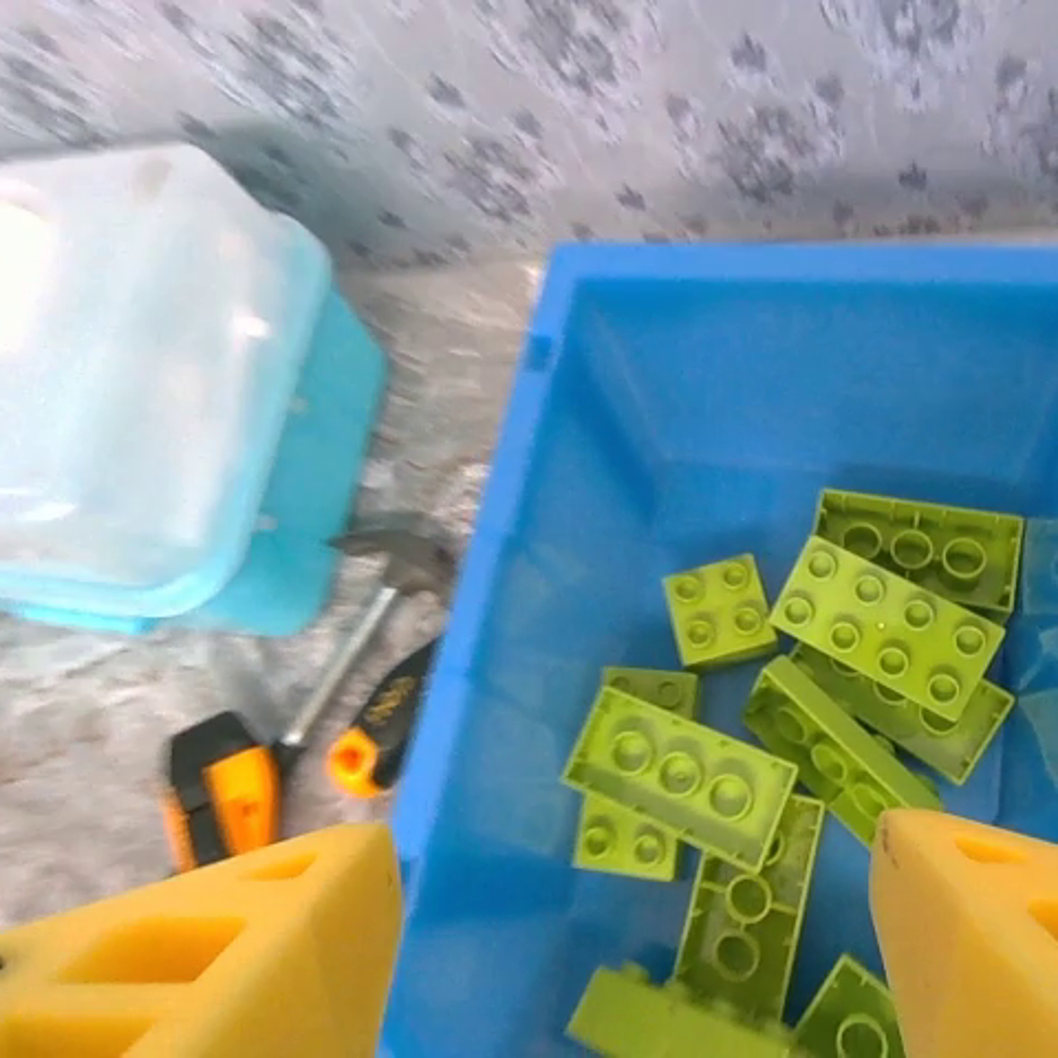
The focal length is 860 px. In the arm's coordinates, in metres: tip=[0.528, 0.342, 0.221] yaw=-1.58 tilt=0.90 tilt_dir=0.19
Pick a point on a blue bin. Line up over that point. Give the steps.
Blue bin: at (702, 384)
Where the gripper would land: (784, 900)
Offset right in the image ≈ -0.007 m
Offset up in the image ≈ 0.150 m
Image right, in the arm's axes = (cos(yaw), sin(yaw)) = (cos(-1.58), sin(-1.58)) = (-0.009, -1.000)
Image up, in the arm's axes = (-sin(yaw), cos(yaw)) = (1.000, -0.009)
Move = offset right · image right + offset up · image up = -0.007 · (-0.009, -1.000) + 0.150 · (1.000, -0.009) = (0.150, 0.006) m
Target = tip + move = (0.528, 0.342) + (0.150, 0.006) = (0.678, 0.348) m
Length of the move = √(0.150² + 0.006²) = 0.150 m
Lined up before the move (within 0.02 m)? 0.150 ≥ 0.02, so no
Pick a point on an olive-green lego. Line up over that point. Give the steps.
Olive-green lego: at (737, 953)
Where the gripper would land: (784, 900)
Offset right in the image ≈ -0.015 m
Offset up in the image ≈ -0.013 m
Image right, in the arm's axes = (cos(yaw), sin(yaw)) = (cos(-1.58), sin(-1.58)) = (-0.009, -1.000)
Image up, in the arm's axes = (-sin(yaw), cos(yaw)) = (1.000, -0.009)
Move = offset right · image right + offset up · image up = -0.015 · (-0.009, -1.000) + (-0.013) · (1.000, -0.009) = (-0.013, 0.015) m
Target = tip + move = (0.528, 0.342) + (-0.013, 0.015) = (0.515, 0.357) m
Length of the move = √((-0.013)² + 0.015²) = 0.01985 m
Lined up before the move (within 0.02 m)? 0.01985 < 0.02, so yes
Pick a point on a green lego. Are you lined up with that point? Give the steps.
Green lego: at (849, 607)
Where the gripper would land: (784, 900)
Offset right in the image ≈ 0.028 m
Offset up in the image ≈ 0.082 m
Image right, in the arm's axes = (cos(yaw), sin(yaw)) = (cos(-1.58), sin(-1.58)) = (-0.009, -1.000)
Image up, in the arm's axes = (-sin(yaw), cos(yaw)) = (1.000, -0.009)
Move = offset right · image right + offset up · image up = 0.028 · (-0.009, -1.000) + 0.082 · (1.000, -0.009) = (0.082, -0.029) m
Target = tip + move = (0.528, 0.342) + (0.082, -0.029) = (0.610, 0.313) m
Length of the move = √(0.082² + (-0.029)²) = 0.087 m
Lined up (within 0.02 m)? 0.087 ≥ 0.02, so no
